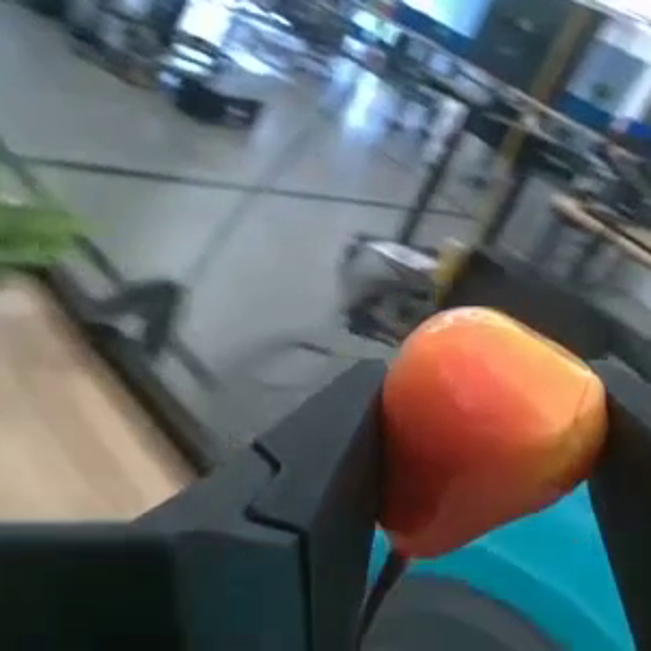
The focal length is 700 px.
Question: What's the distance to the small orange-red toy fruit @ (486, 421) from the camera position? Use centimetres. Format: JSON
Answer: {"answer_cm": 8.2}

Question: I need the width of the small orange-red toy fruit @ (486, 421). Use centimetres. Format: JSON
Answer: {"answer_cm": 2.8}

